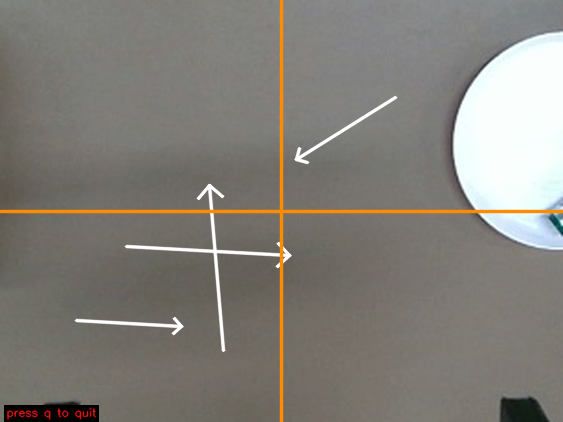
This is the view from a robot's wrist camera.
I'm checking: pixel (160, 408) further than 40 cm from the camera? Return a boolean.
True
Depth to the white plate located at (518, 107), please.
About 58.2 cm from the camera.
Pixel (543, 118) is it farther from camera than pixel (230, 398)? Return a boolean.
False
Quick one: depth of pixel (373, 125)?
Maybe 60.8 cm.
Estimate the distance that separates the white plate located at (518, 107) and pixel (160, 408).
About 43.0 cm.
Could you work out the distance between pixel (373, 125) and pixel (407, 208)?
It comes to 7.9 cm.
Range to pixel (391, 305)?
Close to 64.3 cm.
